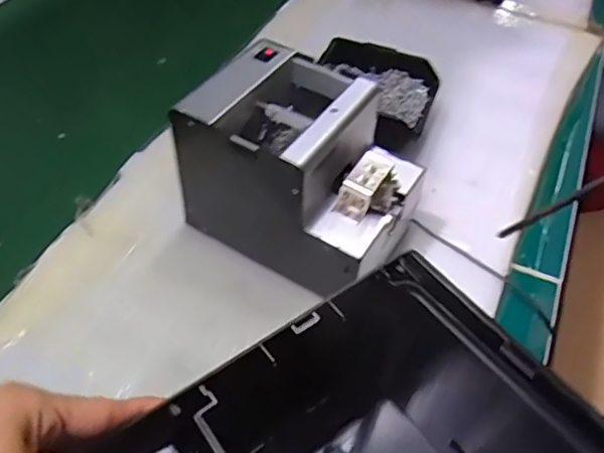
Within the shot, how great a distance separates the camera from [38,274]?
509 millimetres

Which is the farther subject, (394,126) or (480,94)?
(480,94)

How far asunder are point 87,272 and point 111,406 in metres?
0.25

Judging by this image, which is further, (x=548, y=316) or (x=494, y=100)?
(x=494, y=100)

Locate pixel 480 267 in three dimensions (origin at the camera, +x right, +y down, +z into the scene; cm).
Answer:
(16.5, 3.8, 53.0)

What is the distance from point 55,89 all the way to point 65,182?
6.82 inches

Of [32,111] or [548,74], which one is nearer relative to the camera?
[548,74]

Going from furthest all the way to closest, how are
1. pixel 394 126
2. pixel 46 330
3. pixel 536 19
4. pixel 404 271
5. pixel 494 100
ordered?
pixel 536 19
pixel 494 100
pixel 394 126
pixel 46 330
pixel 404 271

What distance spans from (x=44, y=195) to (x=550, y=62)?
2.871ft

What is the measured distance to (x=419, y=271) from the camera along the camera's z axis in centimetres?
36.1

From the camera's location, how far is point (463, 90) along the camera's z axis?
717mm

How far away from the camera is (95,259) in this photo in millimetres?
520

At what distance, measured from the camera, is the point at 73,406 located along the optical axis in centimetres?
26.9

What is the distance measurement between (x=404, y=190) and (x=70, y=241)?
0.31 m

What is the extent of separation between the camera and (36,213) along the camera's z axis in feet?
3.51

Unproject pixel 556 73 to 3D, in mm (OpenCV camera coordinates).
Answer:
(331, -198, 749)

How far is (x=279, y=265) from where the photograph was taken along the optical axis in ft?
1.67

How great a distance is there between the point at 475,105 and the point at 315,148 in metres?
0.34

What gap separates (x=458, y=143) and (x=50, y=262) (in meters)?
0.46

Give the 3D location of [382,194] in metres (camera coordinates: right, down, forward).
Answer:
(0.067, -0.027, 0.483)

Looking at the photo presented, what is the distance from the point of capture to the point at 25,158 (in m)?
1.04

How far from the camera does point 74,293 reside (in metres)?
0.49

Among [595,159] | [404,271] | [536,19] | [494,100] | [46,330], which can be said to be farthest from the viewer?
[595,159]
